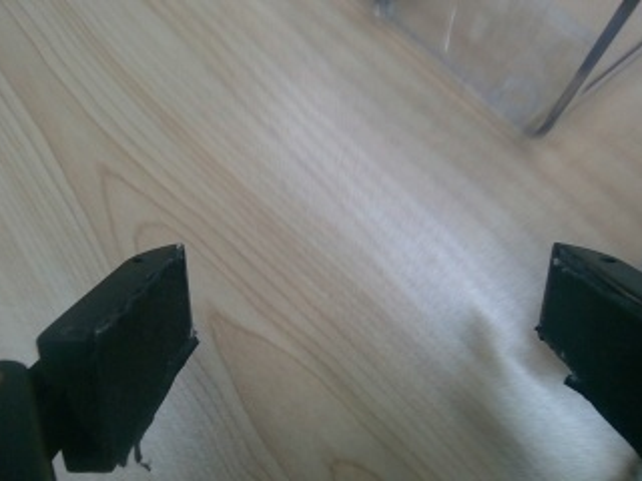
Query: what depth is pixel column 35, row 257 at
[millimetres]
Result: 154
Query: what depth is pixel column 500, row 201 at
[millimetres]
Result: 141
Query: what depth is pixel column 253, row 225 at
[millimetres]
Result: 148
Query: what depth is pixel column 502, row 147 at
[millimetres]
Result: 147
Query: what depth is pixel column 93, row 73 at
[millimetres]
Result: 179
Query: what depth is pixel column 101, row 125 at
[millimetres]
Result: 169
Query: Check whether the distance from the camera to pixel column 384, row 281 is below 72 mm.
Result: no
